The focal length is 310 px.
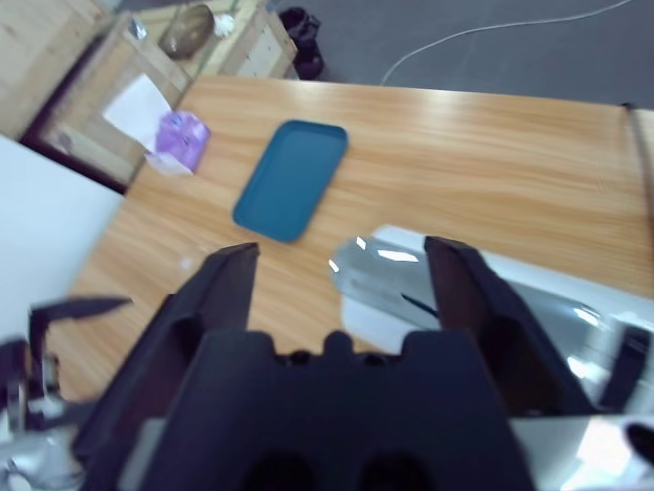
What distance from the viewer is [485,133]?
1.526 ft

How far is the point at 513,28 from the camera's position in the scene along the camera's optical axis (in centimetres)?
138.9

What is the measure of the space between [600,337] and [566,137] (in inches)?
14.52

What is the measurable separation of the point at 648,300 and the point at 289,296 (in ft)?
1.368

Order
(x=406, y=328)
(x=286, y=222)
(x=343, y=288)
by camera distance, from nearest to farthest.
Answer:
(x=406, y=328), (x=343, y=288), (x=286, y=222)

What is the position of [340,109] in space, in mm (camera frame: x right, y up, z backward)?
(26, 256, -596)

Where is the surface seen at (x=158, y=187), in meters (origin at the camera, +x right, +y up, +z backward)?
(-0.389, 0.133, -0.737)

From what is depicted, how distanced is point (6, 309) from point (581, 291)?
3.386 feet

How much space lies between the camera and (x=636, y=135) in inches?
15.01

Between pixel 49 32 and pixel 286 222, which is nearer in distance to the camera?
pixel 286 222

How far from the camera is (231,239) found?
593 mm

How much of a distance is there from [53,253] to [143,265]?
0.923ft

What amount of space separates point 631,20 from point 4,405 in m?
2.054

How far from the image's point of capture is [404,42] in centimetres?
162.0

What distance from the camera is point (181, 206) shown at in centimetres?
68.2

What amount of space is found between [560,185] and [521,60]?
1.276 m

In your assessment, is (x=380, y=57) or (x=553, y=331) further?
(x=380, y=57)

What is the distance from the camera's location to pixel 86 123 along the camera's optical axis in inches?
34.05

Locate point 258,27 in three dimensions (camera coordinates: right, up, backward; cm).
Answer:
(-25.9, 83.1, -122.6)

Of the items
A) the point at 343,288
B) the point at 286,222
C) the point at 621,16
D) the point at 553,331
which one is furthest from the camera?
the point at 621,16

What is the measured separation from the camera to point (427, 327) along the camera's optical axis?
203 millimetres

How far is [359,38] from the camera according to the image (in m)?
1.763

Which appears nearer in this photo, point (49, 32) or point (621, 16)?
point (49, 32)
